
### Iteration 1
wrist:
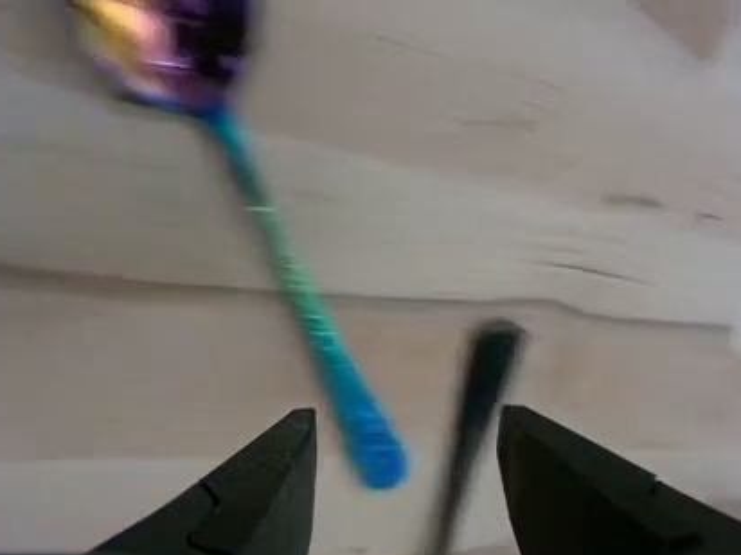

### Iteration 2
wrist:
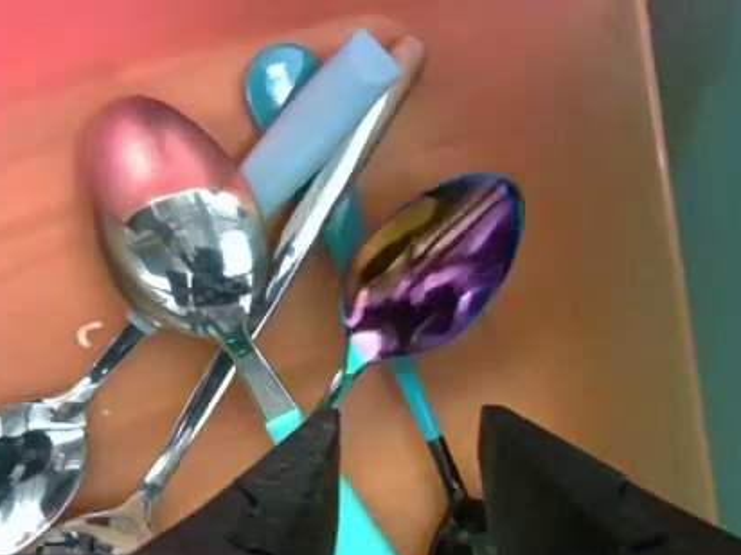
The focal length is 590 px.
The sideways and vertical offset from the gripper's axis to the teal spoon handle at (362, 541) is 9 mm left and 61 mm down.
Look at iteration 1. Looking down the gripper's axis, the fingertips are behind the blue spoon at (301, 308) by 52 mm.
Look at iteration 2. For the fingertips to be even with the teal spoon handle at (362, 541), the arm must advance 42 mm.
